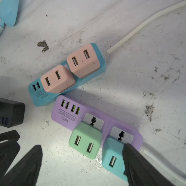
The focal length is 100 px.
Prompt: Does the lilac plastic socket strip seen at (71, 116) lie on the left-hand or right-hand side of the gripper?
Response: Confirmed: left.

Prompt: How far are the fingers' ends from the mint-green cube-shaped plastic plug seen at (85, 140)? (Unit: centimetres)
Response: The gap is 4.5 centimetres.

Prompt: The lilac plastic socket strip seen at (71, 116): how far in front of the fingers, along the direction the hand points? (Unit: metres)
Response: Around 0.090 metres to go.

